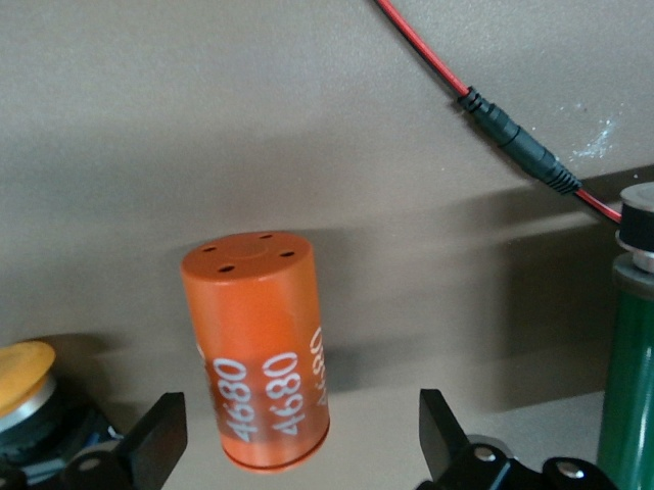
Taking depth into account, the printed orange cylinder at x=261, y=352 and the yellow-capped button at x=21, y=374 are 9 centimetres apart.
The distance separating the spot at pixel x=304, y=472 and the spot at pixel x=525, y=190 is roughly 18 centimetres.
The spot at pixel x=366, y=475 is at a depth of 21 centimetres.
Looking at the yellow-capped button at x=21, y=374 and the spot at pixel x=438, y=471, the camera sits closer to the spot at pixel x=438, y=471.
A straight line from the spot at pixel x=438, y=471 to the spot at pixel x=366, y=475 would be 10 centimetres long.
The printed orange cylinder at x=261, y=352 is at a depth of 13 centimetres.
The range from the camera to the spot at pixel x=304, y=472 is 21 centimetres.
